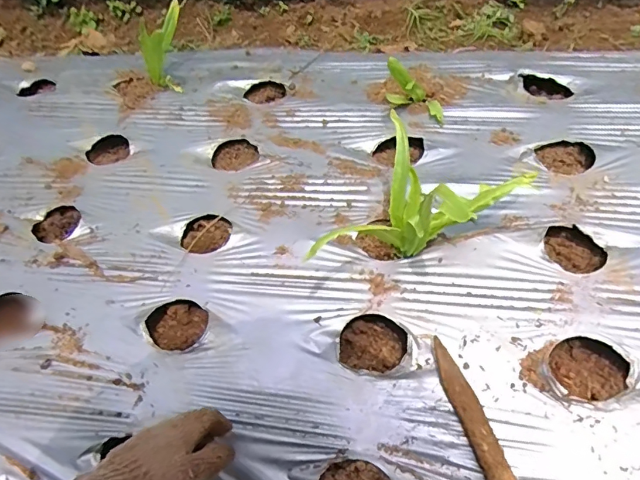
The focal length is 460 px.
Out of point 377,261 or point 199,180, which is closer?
point 377,261

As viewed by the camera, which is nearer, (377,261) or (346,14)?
(377,261)

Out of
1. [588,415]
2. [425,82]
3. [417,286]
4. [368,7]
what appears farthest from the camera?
[368,7]

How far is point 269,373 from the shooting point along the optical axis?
1.810ft

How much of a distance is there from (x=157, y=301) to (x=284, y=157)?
0.306 m

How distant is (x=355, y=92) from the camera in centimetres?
84.8

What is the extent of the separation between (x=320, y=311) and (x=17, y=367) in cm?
39.6

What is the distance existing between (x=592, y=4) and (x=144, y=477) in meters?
1.525

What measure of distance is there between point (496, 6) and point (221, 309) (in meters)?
1.208

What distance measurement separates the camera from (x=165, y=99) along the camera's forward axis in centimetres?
87.7

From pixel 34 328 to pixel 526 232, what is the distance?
2.201 feet

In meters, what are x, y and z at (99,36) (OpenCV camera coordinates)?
(-0.728, -0.672, 1.538)

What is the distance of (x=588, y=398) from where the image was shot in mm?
508

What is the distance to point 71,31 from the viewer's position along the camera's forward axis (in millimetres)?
1528

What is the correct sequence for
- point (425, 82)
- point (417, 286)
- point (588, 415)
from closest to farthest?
point (588, 415)
point (417, 286)
point (425, 82)

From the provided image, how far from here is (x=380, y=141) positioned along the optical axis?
2.505 ft

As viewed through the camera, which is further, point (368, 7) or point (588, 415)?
point (368, 7)

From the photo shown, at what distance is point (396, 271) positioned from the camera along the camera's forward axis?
2.022 feet

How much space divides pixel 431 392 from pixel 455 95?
0.528 m

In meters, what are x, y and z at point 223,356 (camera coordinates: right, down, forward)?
(-0.119, 0.143, 0.566)

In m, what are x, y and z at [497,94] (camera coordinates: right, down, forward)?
(0.309, -0.253, 0.814)

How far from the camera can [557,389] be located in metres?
0.513

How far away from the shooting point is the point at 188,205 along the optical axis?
713 millimetres
